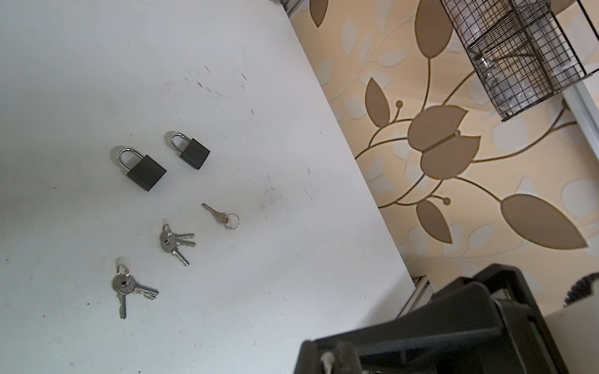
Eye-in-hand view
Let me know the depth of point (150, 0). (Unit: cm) ~49.6 cm.
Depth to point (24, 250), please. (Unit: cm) ~29.7 cm.
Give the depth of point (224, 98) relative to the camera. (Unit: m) ~0.518 m.
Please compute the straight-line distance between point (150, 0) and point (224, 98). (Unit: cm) ~17.0 cm.
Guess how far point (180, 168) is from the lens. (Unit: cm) ~42.0 cm.
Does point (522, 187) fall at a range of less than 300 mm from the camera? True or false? False.
